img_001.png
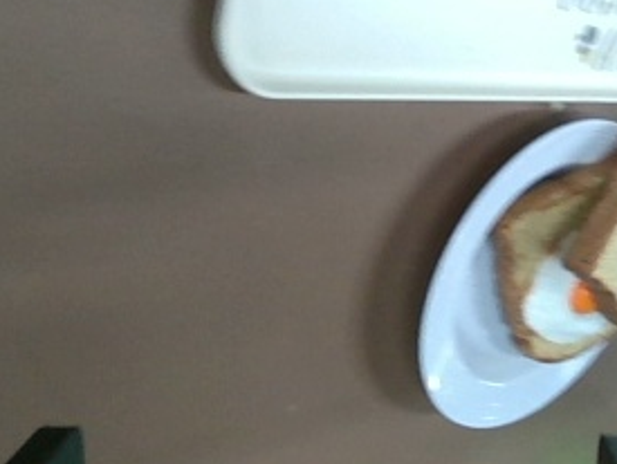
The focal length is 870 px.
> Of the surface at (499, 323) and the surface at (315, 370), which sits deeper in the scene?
the surface at (499, 323)
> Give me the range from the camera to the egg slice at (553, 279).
roughly 54.8 cm
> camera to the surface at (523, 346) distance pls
roughly 58.1 cm
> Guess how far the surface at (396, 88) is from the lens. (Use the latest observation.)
roughly 45.4 cm
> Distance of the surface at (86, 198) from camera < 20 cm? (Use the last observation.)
nope
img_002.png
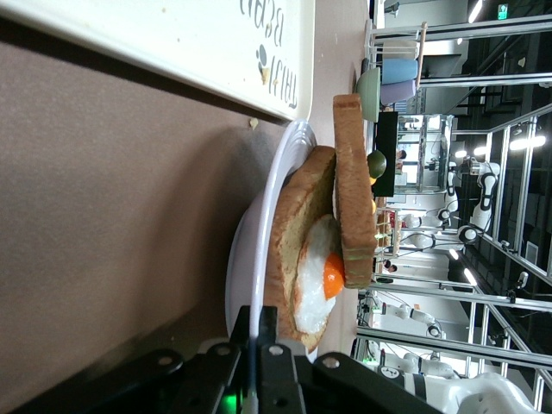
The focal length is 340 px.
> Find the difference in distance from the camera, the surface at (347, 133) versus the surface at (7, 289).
roughly 14.2 cm
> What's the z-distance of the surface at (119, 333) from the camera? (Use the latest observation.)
roughly 11.8 cm
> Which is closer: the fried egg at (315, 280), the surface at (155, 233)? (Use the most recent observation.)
the surface at (155, 233)
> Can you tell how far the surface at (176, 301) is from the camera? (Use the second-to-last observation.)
roughly 43.5 cm
